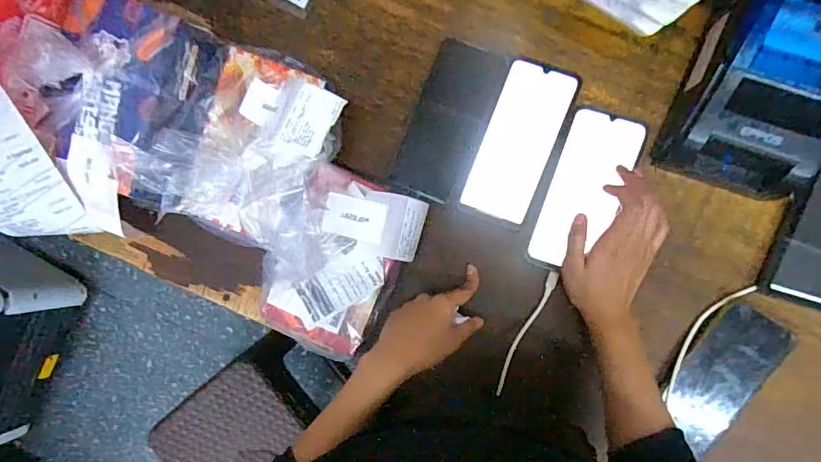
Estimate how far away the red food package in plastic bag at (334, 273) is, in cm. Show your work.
Edges: (379, 188), (292, 338)
True size ≈ 17.9 cm
Apparent size = √((379 − 292)² + (338 − 188)²) = 173 px
Focal length ≈ 480 px
Distance = focal length × true size ÷ apparent size = 480 × 17.9 ÷ 173 = 49.7 cm
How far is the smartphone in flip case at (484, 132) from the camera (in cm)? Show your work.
Edges: (512, 57), (456, 205)
True size ≈ 17.1 cm
Apparent size = √((512 − 456)² + (205 − 57)²) = 158 px
Distance = focal length × true size ÷ apparent size = 480 × 17.1 ÷ 158 = 51.9 cm
